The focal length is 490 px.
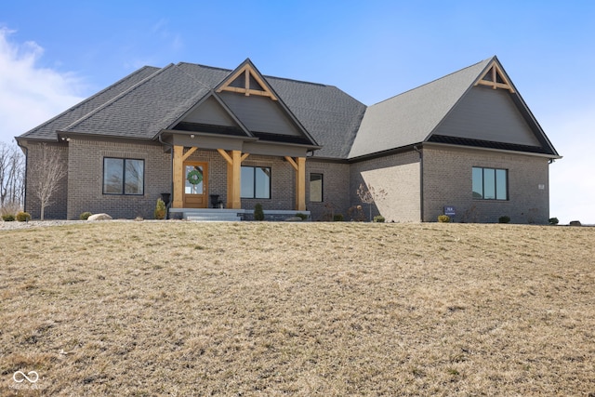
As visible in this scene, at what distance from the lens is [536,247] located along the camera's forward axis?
48.3 ft

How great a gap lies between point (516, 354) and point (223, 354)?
14.1ft

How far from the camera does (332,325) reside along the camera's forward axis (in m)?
7.57

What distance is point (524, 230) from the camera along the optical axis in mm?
18219

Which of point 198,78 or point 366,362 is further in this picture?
point 198,78

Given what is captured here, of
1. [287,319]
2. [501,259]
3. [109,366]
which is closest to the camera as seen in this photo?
[109,366]

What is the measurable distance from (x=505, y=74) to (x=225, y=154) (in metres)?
14.3

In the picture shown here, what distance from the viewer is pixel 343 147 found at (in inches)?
1033

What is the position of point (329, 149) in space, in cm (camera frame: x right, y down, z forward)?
(168, -258, 2567)

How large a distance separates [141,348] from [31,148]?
1647 centimetres

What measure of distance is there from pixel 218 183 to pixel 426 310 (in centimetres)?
1497

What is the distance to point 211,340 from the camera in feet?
22.6

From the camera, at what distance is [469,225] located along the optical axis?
61.6ft

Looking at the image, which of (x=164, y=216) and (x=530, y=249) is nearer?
(x=530, y=249)

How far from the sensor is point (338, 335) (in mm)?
7316

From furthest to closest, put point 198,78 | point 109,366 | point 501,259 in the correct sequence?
1. point 198,78
2. point 501,259
3. point 109,366

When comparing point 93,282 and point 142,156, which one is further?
point 142,156

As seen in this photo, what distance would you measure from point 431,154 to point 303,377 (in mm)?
17144

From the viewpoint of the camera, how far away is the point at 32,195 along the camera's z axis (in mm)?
20047

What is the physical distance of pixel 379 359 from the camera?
267 inches

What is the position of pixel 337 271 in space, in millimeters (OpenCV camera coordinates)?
(842, 1528, 10203)

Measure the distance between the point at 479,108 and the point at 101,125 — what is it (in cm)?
1714

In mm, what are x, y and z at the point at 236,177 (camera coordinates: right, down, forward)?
(-2548, -895, 20516)
